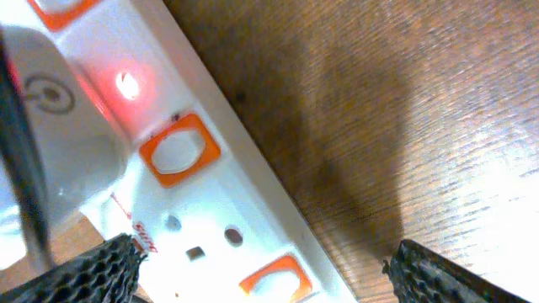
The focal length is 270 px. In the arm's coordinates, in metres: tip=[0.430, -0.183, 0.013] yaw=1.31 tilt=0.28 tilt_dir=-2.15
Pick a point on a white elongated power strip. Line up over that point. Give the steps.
White elongated power strip: at (217, 224)
Spot straight below the gripper: (266, 250)
Offset right in the image ~ -0.014 m
Offset up in the image ~ 0.014 m
Image right, in the arm's axes = (cos(yaw), sin(yaw)) = (cos(1.31), sin(1.31)) = (0.258, 0.966)
Image up, in the arm's axes = (-sin(yaw), cos(yaw)) = (-0.966, 0.258)
Move = offset right * image right + offset up * image up = -0.014 * (0.258, 0.966) + 0.014 * (-0.966, 0.258) = (-0.017, -0.010) m
Goal = tip + move = (0.430, -0.183) + (-0.017, -0.010) = (0.413, -0.193) m
Distance to move = sqrt((-0.017)**2 + (-0.010)**2) = 0.01972 m
Lined up already (within 0.02 m)? 0.01972 < 0.02, so yes
